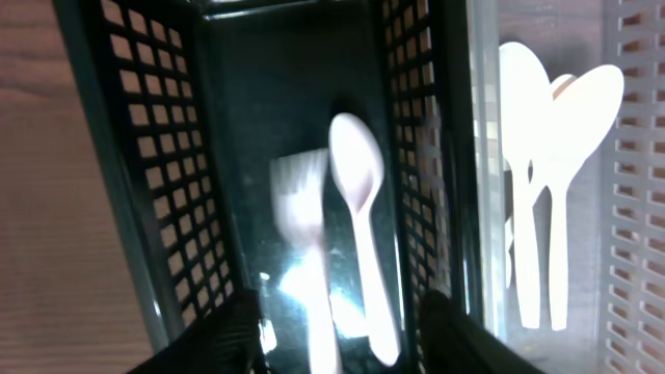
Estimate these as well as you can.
**Question:** Held up as a printed transparency and seen from its printed side, which side of the fork at (x=298, y=169) would the white plastic spoon at (x=585, y=108) be on, left or right?
[a] left
[b] right
**Answer:** b

**Question:** To start with the rightmost of the two items in the image, which should the arm pick up, the white plastic spoon at (x=585, y=108) or the fork at (x=298, y=169)?
[a] the white plastic spoon
[b] the fork
**Answer:** a

